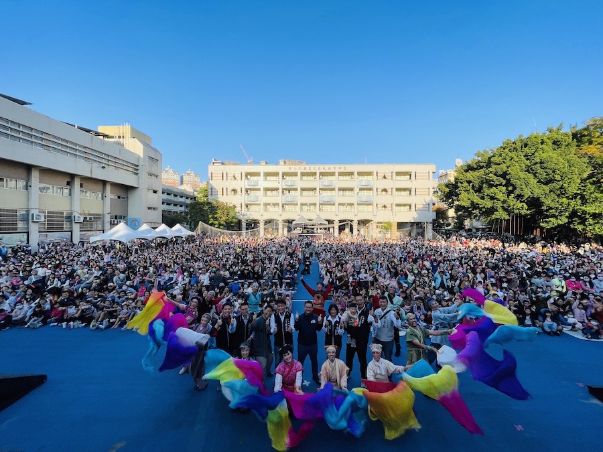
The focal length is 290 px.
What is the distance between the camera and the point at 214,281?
9.28 m

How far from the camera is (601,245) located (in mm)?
20703

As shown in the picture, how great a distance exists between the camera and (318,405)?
127 inches

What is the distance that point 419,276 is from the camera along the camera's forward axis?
984 cm

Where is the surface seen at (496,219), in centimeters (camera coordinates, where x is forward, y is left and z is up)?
(2931, -1959, 60)

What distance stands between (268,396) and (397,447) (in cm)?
161

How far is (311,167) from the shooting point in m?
40.7

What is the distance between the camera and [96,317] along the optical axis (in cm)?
739

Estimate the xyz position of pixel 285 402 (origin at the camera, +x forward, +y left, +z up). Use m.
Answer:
(3.25, 0.18, -1.96)

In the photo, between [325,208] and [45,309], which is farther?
[325,208]

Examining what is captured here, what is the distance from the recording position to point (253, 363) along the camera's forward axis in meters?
3.56

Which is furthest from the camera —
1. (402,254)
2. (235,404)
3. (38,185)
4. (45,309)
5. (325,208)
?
(325,208)

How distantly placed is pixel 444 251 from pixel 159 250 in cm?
1696

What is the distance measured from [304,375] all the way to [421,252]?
42.3 feet

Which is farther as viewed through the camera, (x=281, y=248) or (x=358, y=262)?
(x=281, y=248)

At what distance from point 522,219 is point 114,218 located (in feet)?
126

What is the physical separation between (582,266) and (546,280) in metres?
3.79

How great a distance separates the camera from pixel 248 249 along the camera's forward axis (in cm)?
1691

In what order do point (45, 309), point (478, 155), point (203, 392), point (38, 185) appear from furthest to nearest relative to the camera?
point (478, 155)
point (38, 185)
point (45, 309)
point (203, 392)

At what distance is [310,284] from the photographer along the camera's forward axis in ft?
40.3

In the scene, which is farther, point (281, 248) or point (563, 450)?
point (281, 248)

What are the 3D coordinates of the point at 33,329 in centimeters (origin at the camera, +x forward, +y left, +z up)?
(719, 659, -256)

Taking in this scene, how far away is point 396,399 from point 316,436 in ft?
3.63
